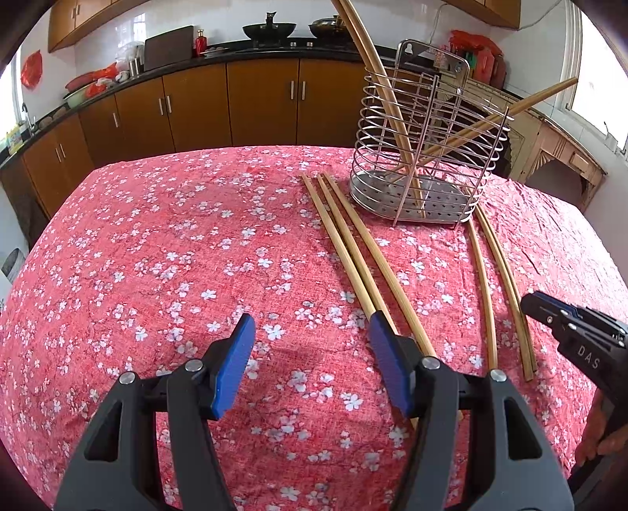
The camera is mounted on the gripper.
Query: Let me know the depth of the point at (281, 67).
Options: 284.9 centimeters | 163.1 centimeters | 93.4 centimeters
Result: 93.4 centimeters
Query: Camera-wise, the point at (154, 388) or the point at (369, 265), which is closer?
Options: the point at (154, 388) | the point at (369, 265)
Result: the point at (154, 388)
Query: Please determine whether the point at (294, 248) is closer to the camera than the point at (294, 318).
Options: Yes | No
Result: No
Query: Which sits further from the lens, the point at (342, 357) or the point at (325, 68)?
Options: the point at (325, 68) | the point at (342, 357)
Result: the point at (325, 68)
